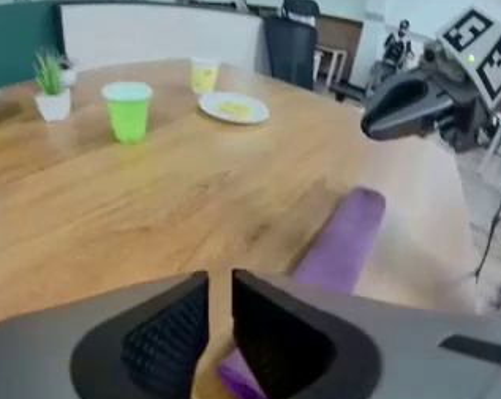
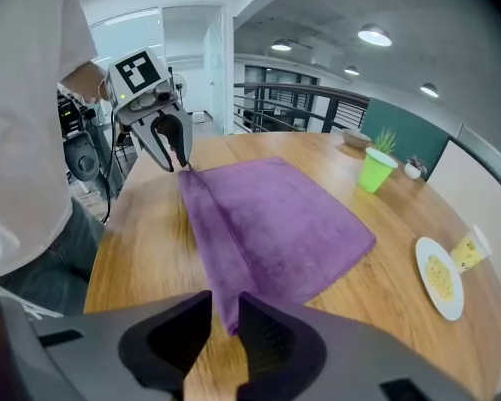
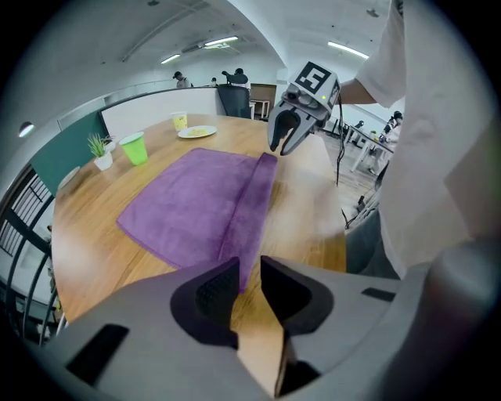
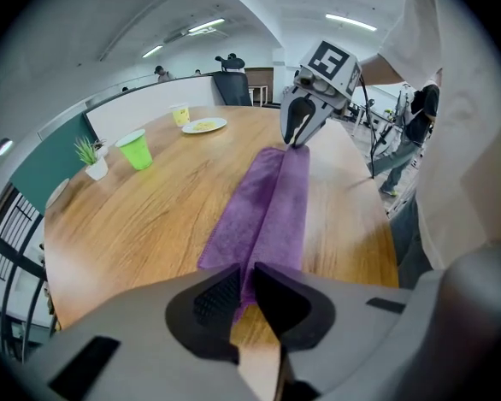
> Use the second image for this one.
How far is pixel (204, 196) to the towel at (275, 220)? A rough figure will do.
Roughly 12 cm
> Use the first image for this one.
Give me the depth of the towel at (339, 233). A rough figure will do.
Roughly 26 cm
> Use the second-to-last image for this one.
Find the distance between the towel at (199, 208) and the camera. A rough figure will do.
Roughly 18 cm
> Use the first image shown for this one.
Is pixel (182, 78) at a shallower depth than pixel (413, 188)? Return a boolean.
False
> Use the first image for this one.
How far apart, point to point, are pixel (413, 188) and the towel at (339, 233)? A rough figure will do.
Roughly 25 cm
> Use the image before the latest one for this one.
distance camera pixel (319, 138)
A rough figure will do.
Roughly 53 cm
